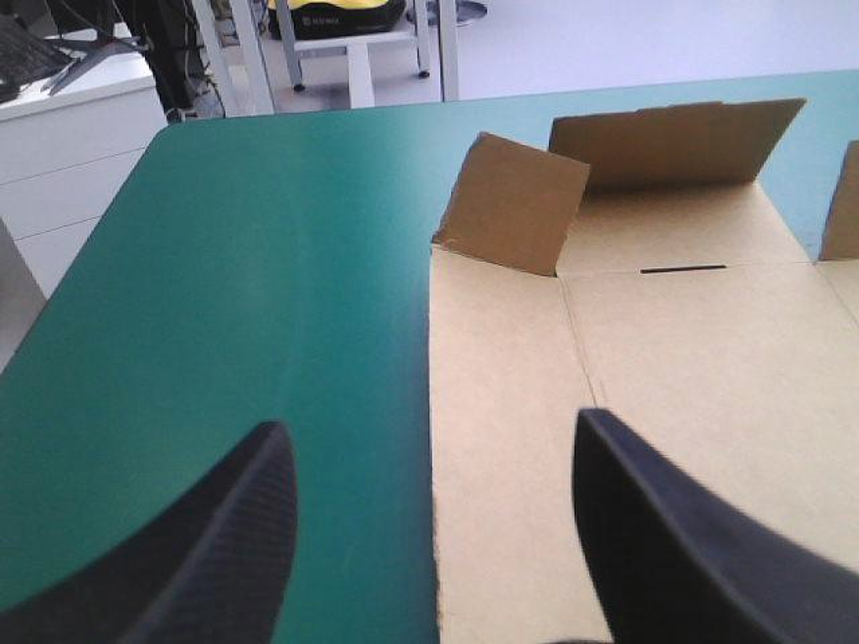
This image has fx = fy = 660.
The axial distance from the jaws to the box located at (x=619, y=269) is 35.7 cm.
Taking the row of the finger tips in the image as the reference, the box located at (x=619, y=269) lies above it.
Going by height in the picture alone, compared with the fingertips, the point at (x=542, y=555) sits lower.
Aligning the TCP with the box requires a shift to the right.
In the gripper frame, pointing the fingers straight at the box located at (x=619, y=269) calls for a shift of 14.4 cm to the right and 8.7 cm down.
